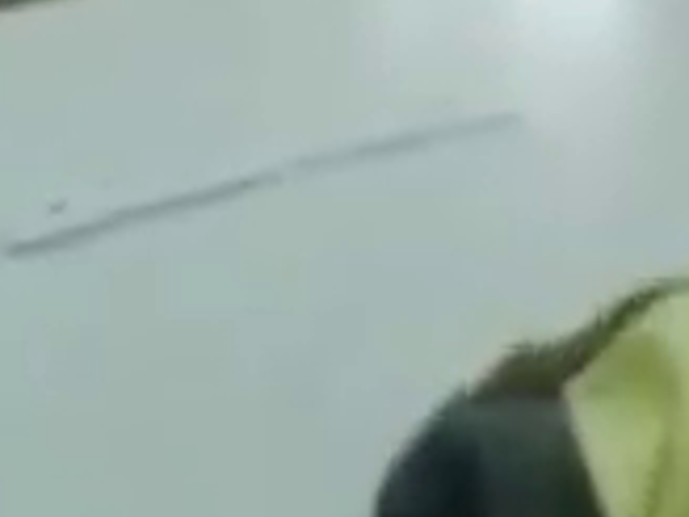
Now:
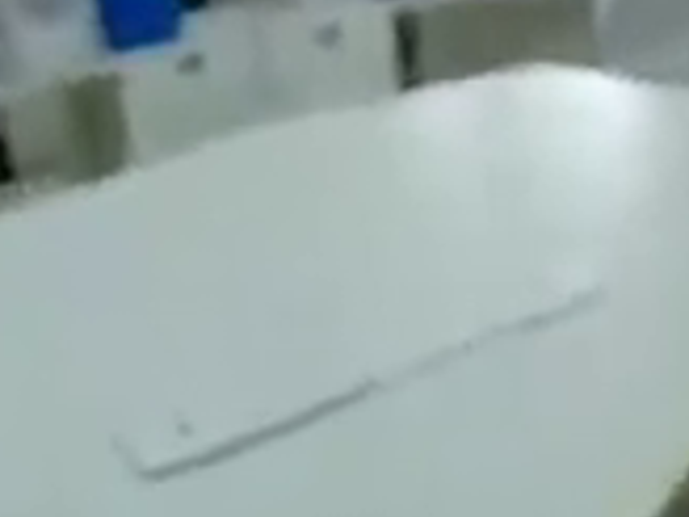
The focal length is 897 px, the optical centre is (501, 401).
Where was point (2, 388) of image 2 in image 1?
out of view
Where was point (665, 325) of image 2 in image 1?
[561, 158]
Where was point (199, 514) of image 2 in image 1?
[62, 288]
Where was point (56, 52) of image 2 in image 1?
out of view
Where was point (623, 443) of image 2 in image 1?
[490, 253]
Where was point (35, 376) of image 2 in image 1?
out of view
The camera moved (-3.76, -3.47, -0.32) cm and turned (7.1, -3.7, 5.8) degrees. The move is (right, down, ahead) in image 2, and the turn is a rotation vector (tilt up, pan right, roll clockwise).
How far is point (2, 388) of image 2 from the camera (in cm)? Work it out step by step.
Match in image 1: out of view, so can't triangulate
Estimated depth: about 48.7 cm
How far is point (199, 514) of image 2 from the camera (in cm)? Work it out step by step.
Match in image 1: (62, 288)
Lens distortion: too large to triangulate
Estimated depth: about 37.0 cm
